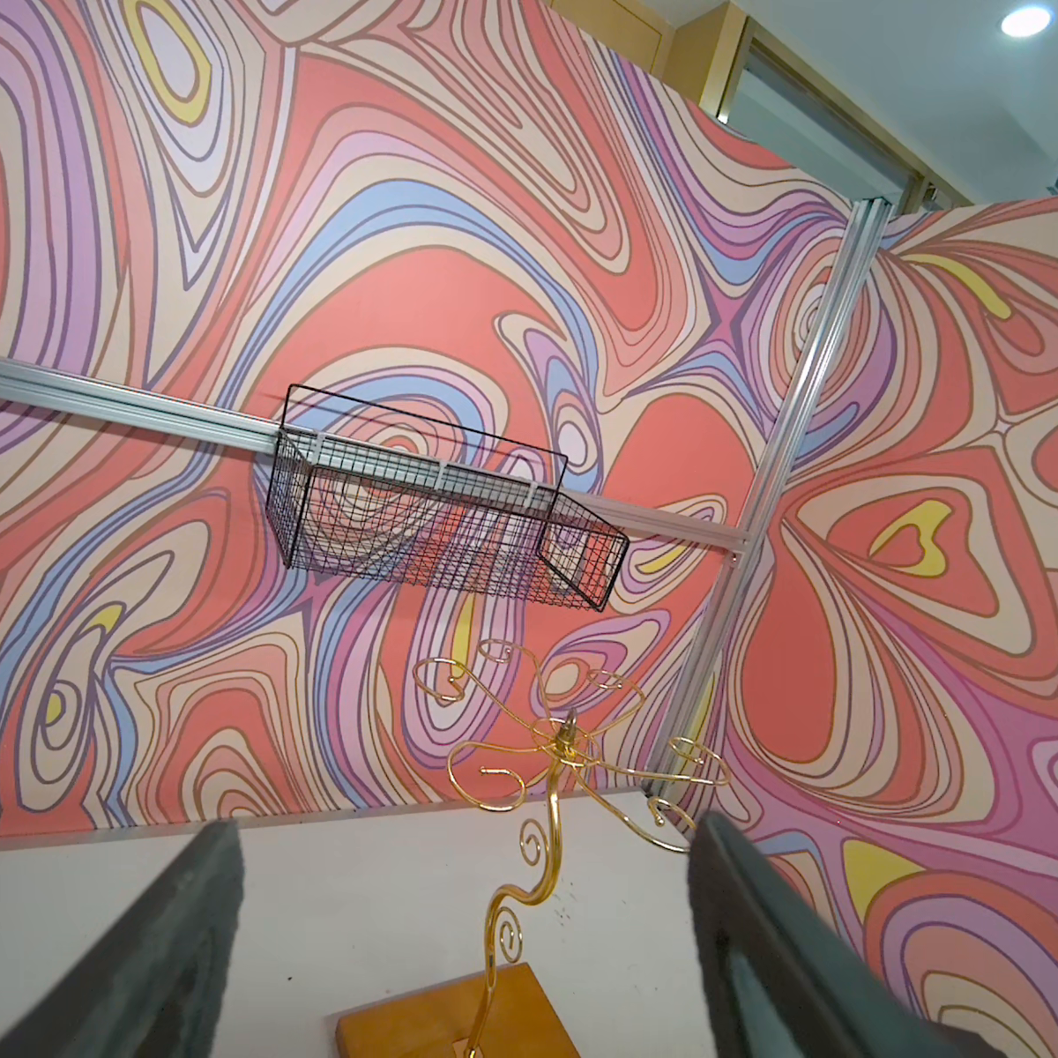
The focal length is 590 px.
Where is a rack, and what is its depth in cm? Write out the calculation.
Pixel: (450, 487)
Edge pixels: (436, 587), (464, 426)
Size in pixels = √((464 - 436)² + (587 - 426)²) = 163 px
Real size ≈ 20.4 cm
Depth = focal length × real size / size in pixels = 590 × 20.4 / 163 = 73.8 cm
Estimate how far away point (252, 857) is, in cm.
68.9
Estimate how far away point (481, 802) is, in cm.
91.5
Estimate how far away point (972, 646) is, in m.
0.711
